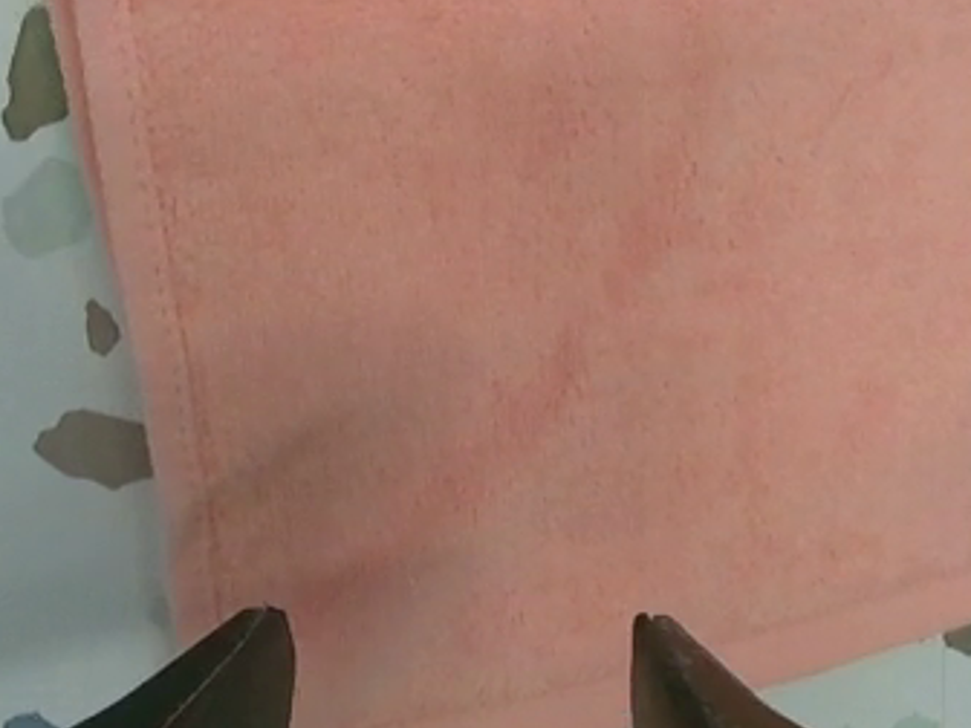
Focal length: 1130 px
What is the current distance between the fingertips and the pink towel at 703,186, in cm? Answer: 10.4 cm
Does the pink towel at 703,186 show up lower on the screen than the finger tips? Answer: no
